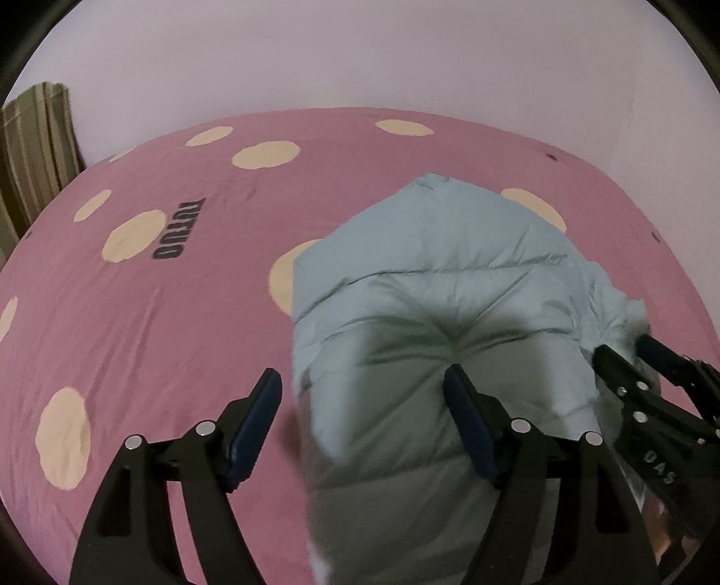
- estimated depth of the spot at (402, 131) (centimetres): 43.9
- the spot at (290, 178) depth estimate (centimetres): 31.7
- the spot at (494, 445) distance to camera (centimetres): 6.5
